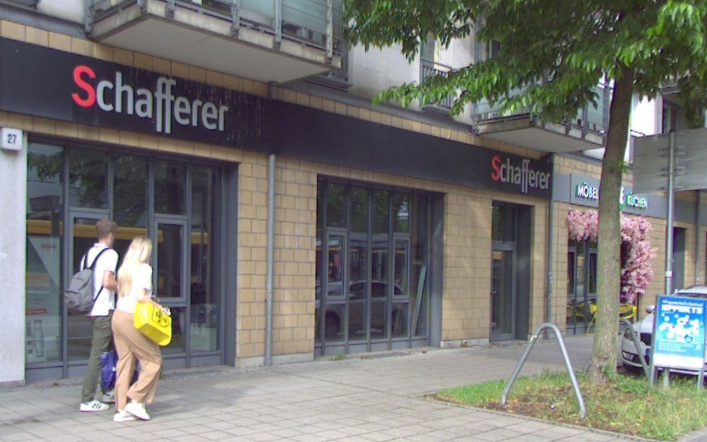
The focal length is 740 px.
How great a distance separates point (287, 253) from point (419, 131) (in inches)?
152

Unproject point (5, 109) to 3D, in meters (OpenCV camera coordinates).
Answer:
(-3.98, -1.25, 8.11)

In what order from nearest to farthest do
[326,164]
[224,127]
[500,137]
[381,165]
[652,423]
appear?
1. [652,423]
2. [224,127]
3. [326,164]
4. [381,165]
5. [500,137]

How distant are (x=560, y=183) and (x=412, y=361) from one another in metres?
7.68

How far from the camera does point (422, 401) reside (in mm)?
8442

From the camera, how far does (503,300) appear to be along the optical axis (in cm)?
1868

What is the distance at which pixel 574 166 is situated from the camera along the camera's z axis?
18873 mm

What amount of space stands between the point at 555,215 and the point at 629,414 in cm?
997

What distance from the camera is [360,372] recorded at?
1060 centimetres

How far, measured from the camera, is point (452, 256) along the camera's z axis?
14919 mm

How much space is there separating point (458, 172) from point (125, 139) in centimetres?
738

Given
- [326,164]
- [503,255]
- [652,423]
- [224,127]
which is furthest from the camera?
[503,255]

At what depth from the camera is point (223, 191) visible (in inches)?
438

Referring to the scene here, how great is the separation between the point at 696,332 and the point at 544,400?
8.32 feet

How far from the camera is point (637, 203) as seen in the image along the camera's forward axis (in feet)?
70.1

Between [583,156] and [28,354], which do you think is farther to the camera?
[583,156]

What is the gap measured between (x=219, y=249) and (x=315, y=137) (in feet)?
7.68

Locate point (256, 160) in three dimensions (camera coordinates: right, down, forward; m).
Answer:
(-1.48, -0.88, 11.12)

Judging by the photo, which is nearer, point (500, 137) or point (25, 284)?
point (25, 284)

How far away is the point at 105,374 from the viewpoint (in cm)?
683

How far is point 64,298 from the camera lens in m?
7.05

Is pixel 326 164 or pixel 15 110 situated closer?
pixel 15 110

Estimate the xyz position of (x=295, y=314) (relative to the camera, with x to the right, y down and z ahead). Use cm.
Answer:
(-93, 143, 1163)
